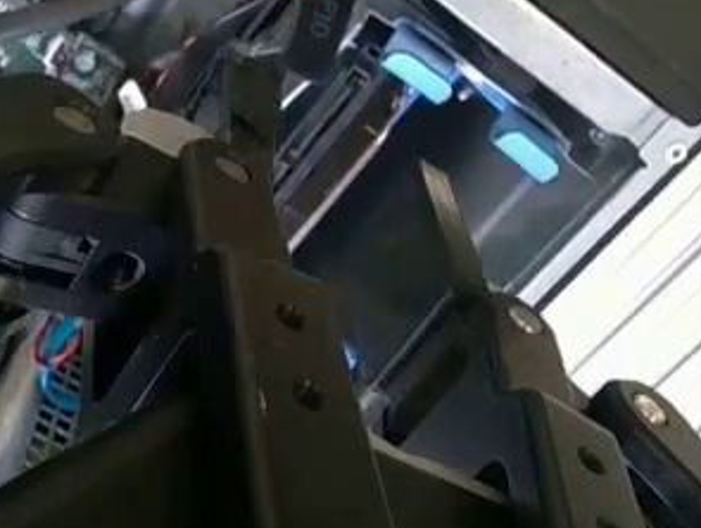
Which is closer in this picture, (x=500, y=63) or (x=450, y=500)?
(x=450, y=500)

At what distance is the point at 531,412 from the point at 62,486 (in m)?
0.049

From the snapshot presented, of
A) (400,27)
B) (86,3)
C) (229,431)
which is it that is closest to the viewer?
(229,431)

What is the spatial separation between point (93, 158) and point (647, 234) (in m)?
0.351

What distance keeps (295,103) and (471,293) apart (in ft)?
0.338

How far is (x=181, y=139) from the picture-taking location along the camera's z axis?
0.122m

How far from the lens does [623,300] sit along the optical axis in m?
0.432

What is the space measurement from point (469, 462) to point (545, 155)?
4.58 inches

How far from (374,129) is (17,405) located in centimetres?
15.4

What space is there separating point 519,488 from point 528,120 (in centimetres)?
13.3

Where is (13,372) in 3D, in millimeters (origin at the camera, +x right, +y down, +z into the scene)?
(-117, 37, 320)

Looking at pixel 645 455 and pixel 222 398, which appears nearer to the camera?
pixel 222 398

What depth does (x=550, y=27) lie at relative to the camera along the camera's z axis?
7.40 inches

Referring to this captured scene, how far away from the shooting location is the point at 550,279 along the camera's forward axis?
22.1cm

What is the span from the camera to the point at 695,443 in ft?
0.384

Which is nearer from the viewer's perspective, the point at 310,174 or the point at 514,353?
the point at 514,353

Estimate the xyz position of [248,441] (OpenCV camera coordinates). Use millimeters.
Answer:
(-8, 14, 75)

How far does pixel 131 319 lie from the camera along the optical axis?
10.7cm

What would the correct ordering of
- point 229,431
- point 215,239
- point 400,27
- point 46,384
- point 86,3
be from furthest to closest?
point 46,384
point 400,27
point 86,3
point 215,239
point 229,431

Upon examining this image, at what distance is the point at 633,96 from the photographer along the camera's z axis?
7.80 inches

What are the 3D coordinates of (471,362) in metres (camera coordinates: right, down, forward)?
(0.014, 0.012, 0.115)

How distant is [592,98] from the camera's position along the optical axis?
0.197 metres

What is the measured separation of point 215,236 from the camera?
0.105 metres
